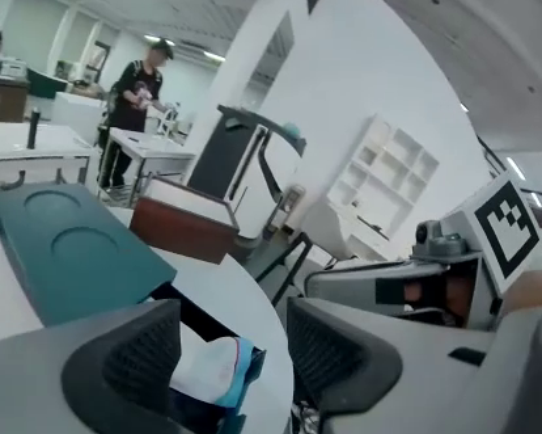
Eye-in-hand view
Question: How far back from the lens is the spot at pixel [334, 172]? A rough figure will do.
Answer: About 2.7 m

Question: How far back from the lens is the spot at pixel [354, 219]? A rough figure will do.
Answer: About 2.3 m

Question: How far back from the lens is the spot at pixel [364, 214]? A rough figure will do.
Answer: About 2.7 m

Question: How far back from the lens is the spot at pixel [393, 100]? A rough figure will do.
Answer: About 2.4 m

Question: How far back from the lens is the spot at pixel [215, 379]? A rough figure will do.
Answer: About 0.2 m

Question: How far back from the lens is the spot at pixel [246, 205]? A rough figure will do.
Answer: About 1.5 m

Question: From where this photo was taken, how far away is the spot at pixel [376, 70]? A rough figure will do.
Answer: About 2.3 m

